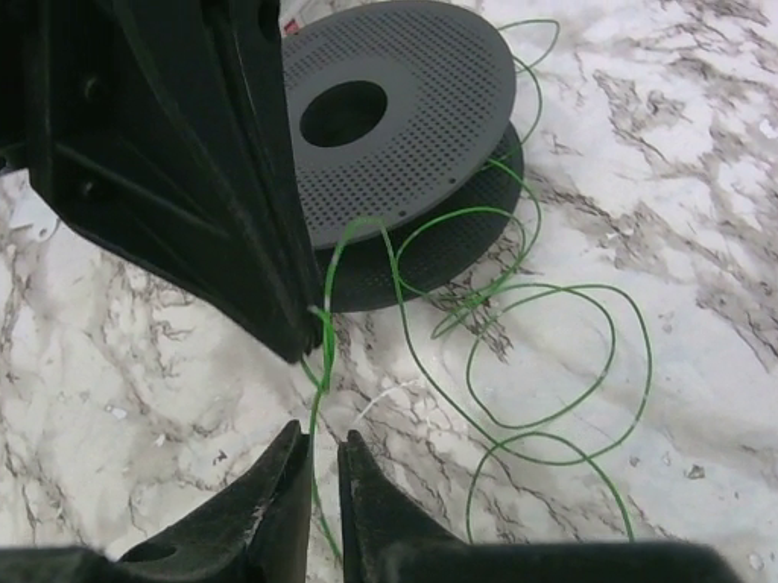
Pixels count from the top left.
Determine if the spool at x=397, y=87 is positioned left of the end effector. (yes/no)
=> No.
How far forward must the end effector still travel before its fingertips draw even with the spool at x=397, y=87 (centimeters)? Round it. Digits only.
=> 27
